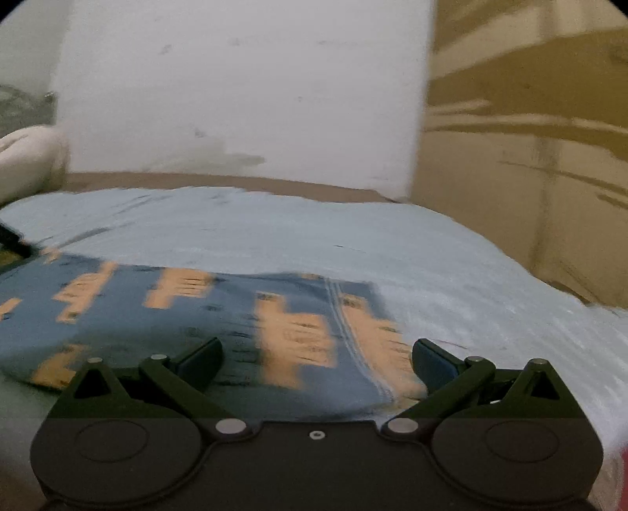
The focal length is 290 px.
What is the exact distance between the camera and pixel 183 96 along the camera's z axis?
3.914 feet

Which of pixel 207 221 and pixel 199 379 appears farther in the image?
pixel 207 221

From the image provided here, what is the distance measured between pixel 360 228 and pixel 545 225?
42.7 cm

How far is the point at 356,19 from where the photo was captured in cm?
105.1

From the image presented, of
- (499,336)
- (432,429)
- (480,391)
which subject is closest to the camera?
(432,429)

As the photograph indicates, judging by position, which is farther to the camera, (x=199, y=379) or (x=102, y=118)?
(x=102, y=118)

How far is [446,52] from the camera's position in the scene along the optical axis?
3.051 feet

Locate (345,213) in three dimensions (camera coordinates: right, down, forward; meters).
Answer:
(0.052, -0.107, 0.533)

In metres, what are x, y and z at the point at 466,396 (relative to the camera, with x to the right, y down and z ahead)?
(0.041, 0.034, 0.068)

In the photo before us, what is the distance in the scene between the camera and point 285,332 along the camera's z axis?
0.569 ft

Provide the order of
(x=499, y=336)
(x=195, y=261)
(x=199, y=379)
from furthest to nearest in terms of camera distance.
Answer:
(x=195, y=261), (x=499, y=336), (x=199, y=379)

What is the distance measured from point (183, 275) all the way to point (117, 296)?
0.059 metres

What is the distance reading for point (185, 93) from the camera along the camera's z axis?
3.893 ft

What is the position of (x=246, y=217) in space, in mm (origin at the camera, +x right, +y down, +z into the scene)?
(-110, -83, 440)

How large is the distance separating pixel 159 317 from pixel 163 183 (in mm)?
1062

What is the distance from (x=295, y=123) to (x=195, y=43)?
726 mm

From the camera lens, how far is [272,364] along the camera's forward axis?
5.73 inches

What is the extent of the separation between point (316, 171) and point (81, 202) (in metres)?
1.095

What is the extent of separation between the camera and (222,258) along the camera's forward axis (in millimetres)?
298

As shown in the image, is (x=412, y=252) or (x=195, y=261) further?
(x=412, y=252)

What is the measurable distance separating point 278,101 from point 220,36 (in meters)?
0.504

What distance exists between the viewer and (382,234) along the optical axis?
17.38 inches

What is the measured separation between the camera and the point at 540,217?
0.506 metres
